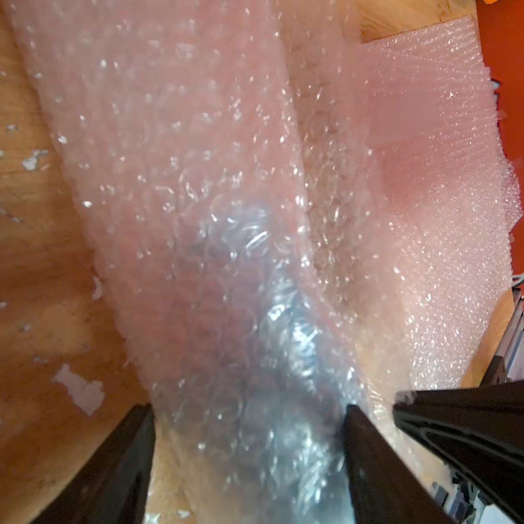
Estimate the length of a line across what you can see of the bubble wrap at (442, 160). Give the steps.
Real size ≈ 31.7 cm
Edges: (418, 31), (477, 347)
Size in the image = √((477 - 418)² + (347 - 31)²) = 321 px
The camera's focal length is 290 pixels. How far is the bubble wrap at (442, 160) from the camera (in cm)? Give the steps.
Distance from the camera = focal length × real size / size in the image = 290 × 31.7 / 321 = 28.6 cm
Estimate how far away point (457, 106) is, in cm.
32.8
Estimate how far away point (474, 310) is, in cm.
32.5
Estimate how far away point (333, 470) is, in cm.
9.5
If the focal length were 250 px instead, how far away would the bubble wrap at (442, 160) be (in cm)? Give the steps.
Distance from the camera = focal length × real size / size in the image = 250 × 31.7 / 321 = 24.7 cm
